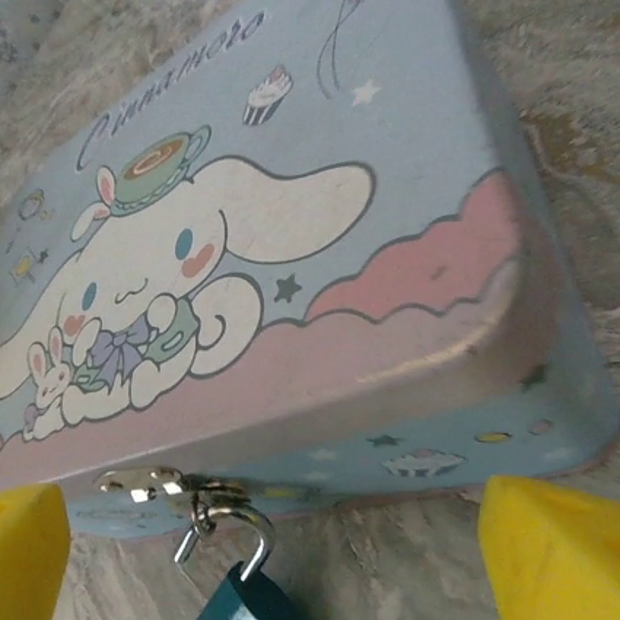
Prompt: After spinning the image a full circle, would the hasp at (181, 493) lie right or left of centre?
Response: left

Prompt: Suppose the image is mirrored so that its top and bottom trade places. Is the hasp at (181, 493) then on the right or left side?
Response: left

